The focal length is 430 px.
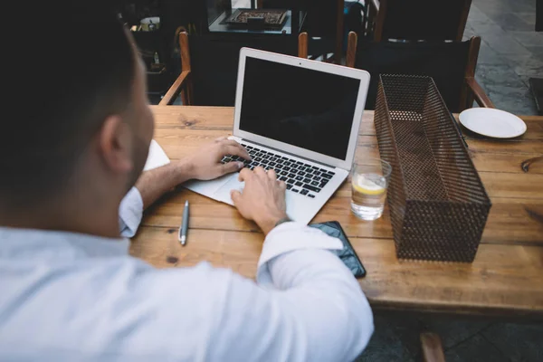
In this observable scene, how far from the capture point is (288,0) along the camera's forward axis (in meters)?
3.27

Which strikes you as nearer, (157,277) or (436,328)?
(157,277)

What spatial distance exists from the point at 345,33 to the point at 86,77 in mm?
3323

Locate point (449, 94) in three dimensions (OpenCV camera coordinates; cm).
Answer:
(80, -39, 193)

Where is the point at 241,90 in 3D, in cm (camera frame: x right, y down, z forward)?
(-9, -27, 128)

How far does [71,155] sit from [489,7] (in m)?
6.77

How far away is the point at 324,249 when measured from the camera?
779 millimetres

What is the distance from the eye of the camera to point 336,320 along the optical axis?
626 millimetres

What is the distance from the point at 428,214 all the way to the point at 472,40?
50.6 inches

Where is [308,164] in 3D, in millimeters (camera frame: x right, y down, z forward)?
(102, -46, 1186)

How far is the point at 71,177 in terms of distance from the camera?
52 centimetres

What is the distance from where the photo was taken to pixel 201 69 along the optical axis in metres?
2.07

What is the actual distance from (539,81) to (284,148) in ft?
10.5

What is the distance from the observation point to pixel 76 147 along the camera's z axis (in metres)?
0.51

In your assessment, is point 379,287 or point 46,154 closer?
point 46,154

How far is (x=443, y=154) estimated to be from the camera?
44.0 inches

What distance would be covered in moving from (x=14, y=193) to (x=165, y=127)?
953 mm

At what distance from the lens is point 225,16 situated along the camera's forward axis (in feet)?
10.1

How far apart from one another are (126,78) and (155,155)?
68 centimetres

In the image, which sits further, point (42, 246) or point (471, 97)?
point (471, 97)

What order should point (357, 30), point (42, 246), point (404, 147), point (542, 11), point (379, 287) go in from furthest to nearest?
point (357, 30), point (542, 11), point (404, 147), point (379, 287), point (42, 246)

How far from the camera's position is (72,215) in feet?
1.77

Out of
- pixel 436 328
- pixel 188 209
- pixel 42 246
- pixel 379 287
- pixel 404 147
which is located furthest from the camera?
pixel 436 328
